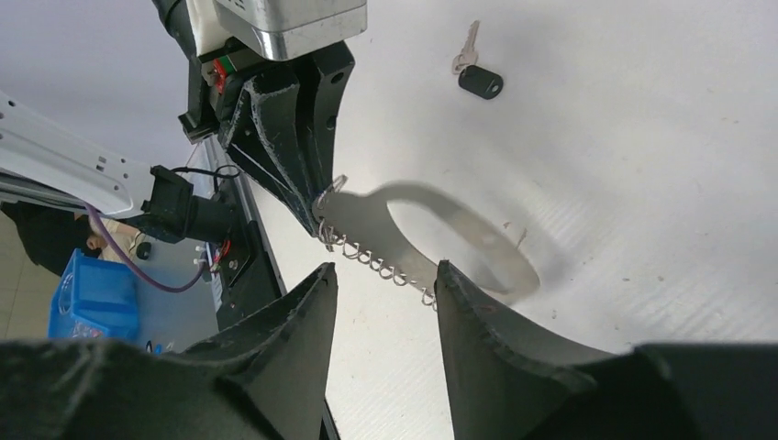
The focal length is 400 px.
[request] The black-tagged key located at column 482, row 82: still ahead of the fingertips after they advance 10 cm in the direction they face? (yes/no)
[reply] Yes.
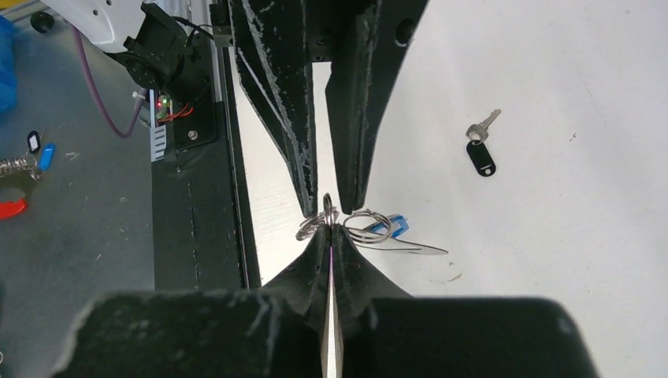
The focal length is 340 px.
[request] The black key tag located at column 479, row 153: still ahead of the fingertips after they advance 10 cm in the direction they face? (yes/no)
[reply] Yes.
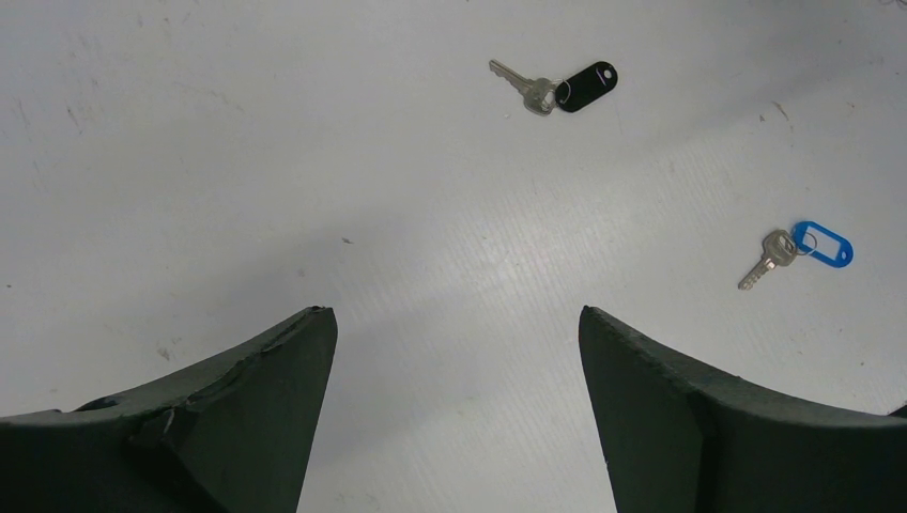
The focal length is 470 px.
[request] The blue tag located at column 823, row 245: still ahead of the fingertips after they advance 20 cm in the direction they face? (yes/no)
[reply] No.
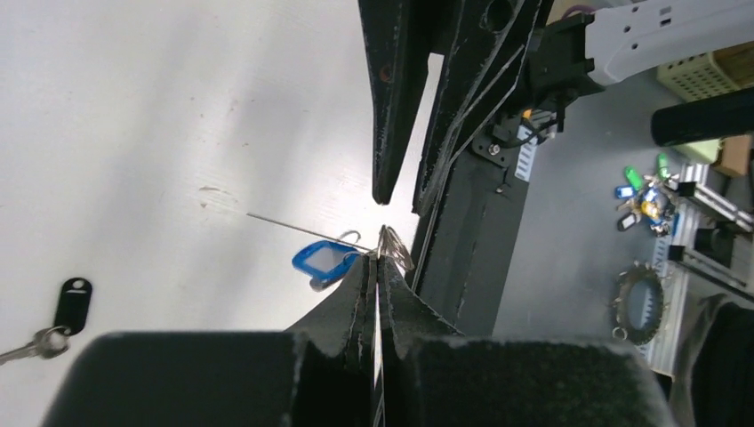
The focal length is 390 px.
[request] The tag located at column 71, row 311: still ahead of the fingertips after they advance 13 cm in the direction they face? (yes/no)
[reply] No.
